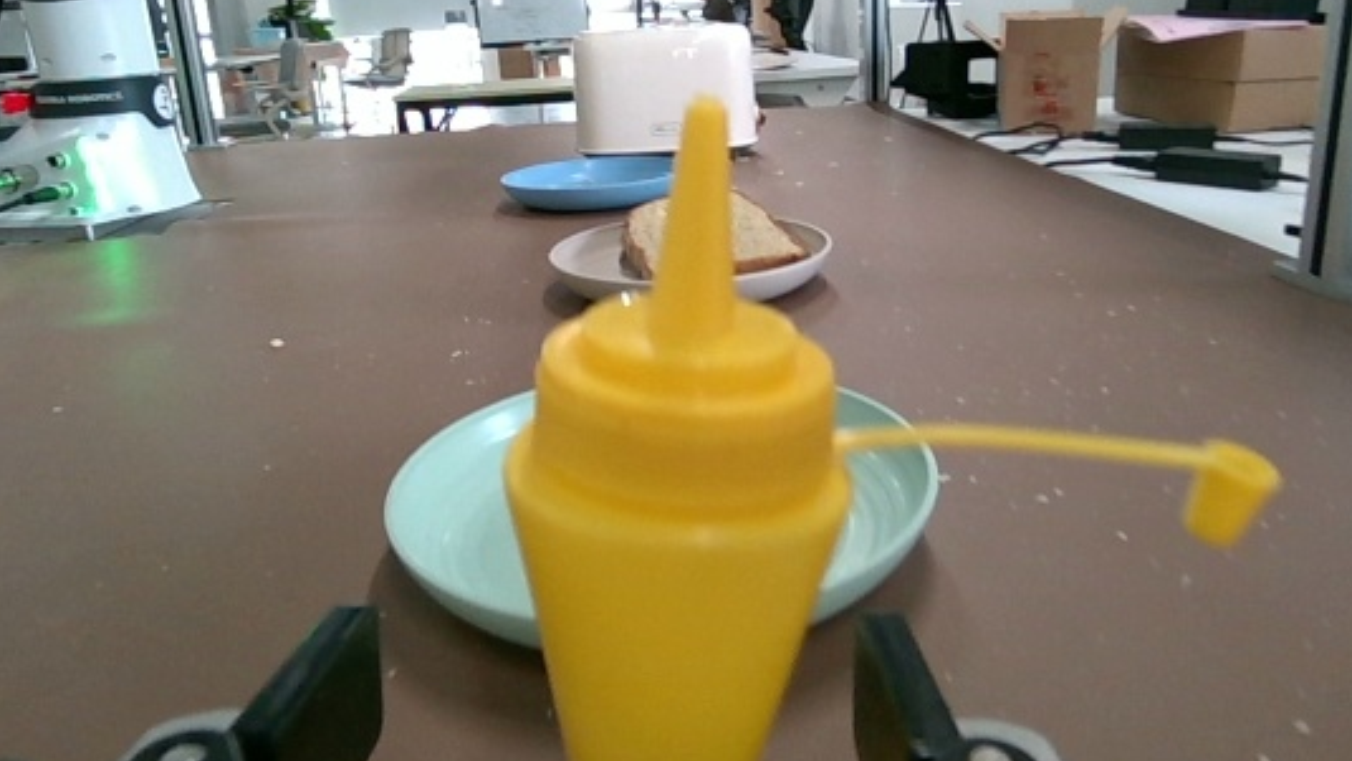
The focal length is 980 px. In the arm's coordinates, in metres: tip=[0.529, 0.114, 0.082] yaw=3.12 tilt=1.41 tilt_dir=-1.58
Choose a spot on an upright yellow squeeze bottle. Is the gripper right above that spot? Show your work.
Upright yellow squeeze bottle: pixel (676, 509)
Going straight down, the gripper lands: below the picture
Error right in the picture: about 0.011 m
Error up in the picture: about -0.041 m (as if seen from straight overhead; perspective puts the point's pixel above the landing spot)
Picture right, in the arm's axes = (cos(yaw), sin(yaw)) = (cos(3.12), sin(3.12)) = (-1.000, 0.022)
Picture up, in the arm's axes = (-sin(yaw), cos(yaw)) = (-0.022, -1.000)
Move = error right * picture right + error up * picture up = 0.011 * (-1.000, 0.022) + (-0.041) * (-0.022, -1.000) = (-0.010, 0.041) m
Goal = tip + move = (0.529, 0.114) + (-0.010, 0.041) = (0.519, 0.155) m
Distance to move = sqrt((-0.010)^2 + 0.041^2) = 0.042 m
Lined up (within 0.02 m)? 0.042 >= 0.02, so no
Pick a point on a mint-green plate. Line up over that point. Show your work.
Mint-green plate: pixel (443, 524)
Going straight down, the gripper lands: below the picture
Error right in the picture: about -0.083 m
Error up in the picture: about 0.179 m
Picture right, in the arm's axes = (cos(yaw), sin(yaw)) = (cos(3.12), sin(3.12)) = (-1.000, 0.022)
Picture up, in the arm's axes = (-sin(yaw), cos(yaw)) = (-0.022, -1.000)
Move = error right * picture right + error up * picture up = -0.083 * (-1.000, 0.022) + 0.179 * (-0.022, -1.000) = (0.079, -0.181) m
Goal = tip + move = (0.529, 0.114) + (0.079, -0.181) = (0.608, -0.067) m
Distance to move = sqrt(0.079^2 + (-0.181)^2) = 0.197 m
Lined up before moving (within 0.02 m)? 0.197 >= 0.02, so no
